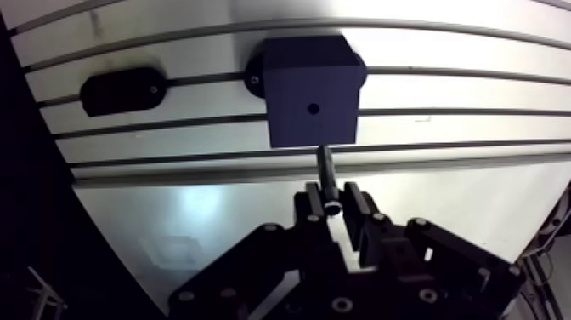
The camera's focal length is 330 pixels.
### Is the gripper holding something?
Yes, the gripper is holding a thin rod-shaped object.

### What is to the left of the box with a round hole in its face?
A small dark piece with rounded ends is to the left of the box.

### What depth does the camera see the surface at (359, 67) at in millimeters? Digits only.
231

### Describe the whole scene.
A dark gripper reaches in from the bottom of the view with a thin rod between its fingers, pointing toward a box that has a round hole in it. The box and a smaller dark piece sit on a pale surface crossed by long grooves. The edges of the view are dark, with some cables or hardware at the lower right.

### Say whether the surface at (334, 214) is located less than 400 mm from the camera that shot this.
yep

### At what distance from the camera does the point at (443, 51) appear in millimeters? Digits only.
286

